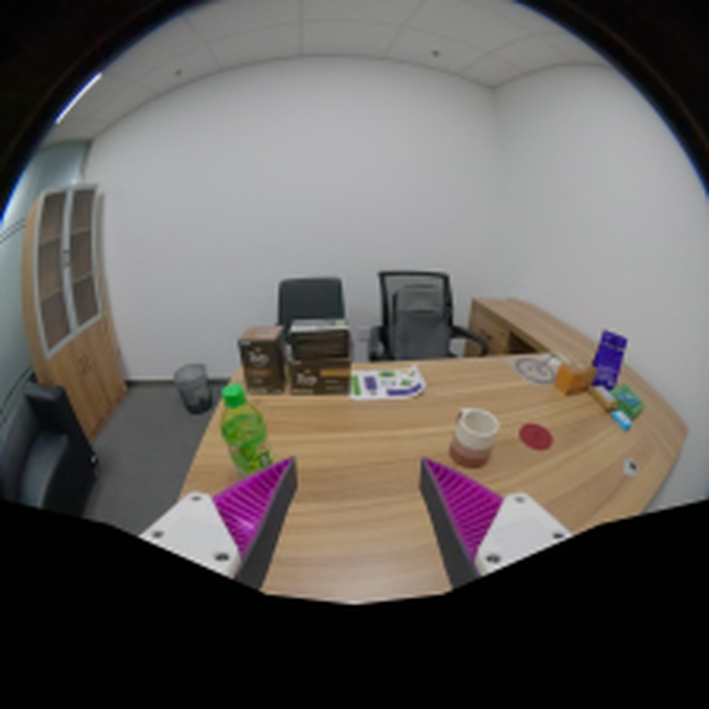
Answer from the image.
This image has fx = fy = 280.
Between the wooden table located at (349, 476) and the green bottle located at (242, 428), the nearer to the camera turns out to be the green bottle.
The 3D distance between the wooden desk located at (365, 444) and the green bottle located at (242, 428) comes to 262 mm.
Point (489, 185) has a depth from the camera of 1547 mm.
In camera coordinates, the wooden desk located at (365, 444) has a depth of 514 mm.
The estimated depth of point (422, 153) from the camera is 1433 mm.
